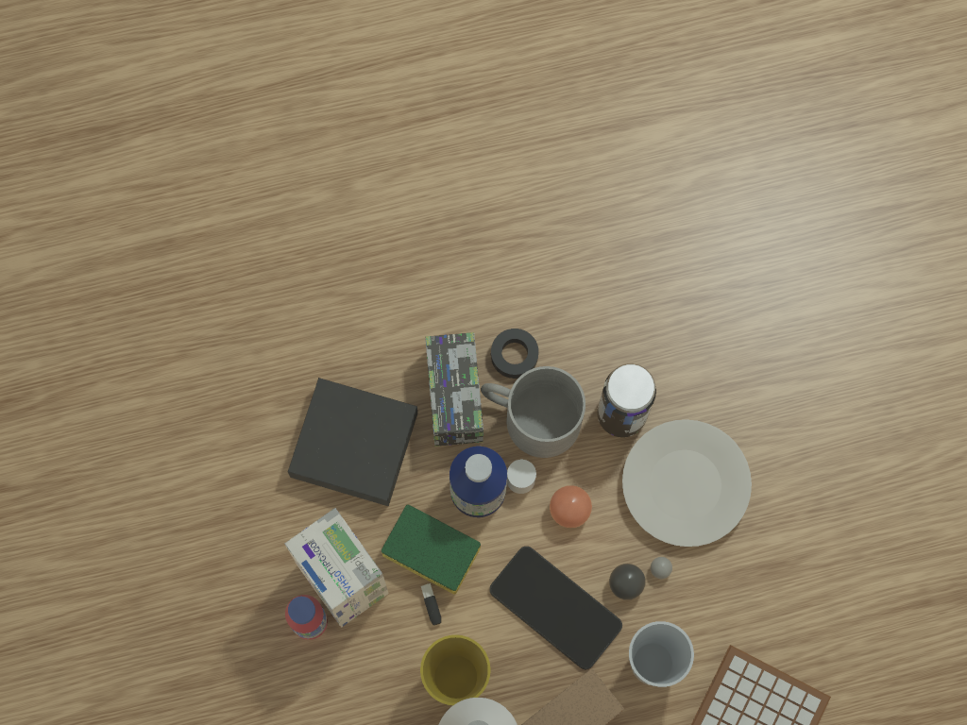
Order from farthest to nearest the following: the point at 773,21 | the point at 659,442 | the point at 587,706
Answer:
the point at 773,21, the point at 659,442, the point at 587,706

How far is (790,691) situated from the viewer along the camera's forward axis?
7.245ft

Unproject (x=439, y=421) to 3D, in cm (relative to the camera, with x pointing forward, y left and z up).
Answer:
(223.0, 5.2, -6.9)

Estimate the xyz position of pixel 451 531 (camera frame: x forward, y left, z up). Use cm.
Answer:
(223.3, 3.7, -19.8)

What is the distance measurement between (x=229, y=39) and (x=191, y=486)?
58.1 centimetres

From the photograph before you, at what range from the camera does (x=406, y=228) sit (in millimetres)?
2363

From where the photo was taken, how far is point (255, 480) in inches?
89.85

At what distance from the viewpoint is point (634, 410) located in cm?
216.6

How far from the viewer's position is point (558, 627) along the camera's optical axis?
2.232m

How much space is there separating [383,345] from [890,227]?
648mm

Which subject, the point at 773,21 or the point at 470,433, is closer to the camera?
the point at 470,433

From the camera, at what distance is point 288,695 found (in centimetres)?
221.8

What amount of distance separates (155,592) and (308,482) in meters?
0.221

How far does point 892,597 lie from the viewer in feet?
7.388

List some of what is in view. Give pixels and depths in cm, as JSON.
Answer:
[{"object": "jar", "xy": [626, 400], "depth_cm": 216.7}]

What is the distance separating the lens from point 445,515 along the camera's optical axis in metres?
2.273

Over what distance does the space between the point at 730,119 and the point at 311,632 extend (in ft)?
2.728
